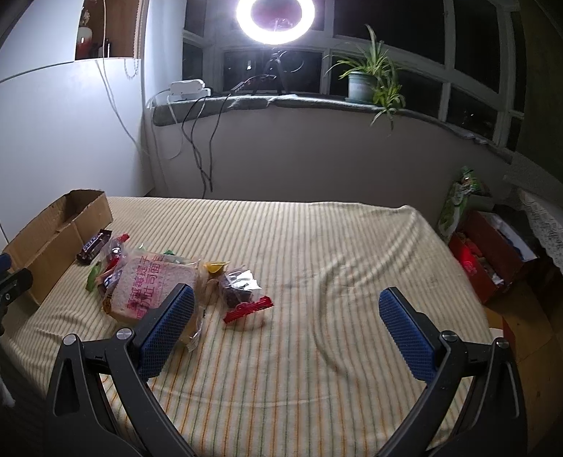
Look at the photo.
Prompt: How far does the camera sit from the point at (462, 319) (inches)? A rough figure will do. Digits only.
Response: 8

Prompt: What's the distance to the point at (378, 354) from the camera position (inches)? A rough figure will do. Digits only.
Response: 7

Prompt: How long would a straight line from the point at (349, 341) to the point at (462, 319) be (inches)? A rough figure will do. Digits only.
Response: 6

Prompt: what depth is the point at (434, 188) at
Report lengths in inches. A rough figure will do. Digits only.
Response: 27

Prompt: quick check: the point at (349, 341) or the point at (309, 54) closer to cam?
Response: point at (349, 341)

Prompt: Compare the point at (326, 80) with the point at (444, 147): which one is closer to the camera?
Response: point at (444, 147)

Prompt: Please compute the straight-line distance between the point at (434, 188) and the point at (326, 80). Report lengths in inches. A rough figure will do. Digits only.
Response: 36

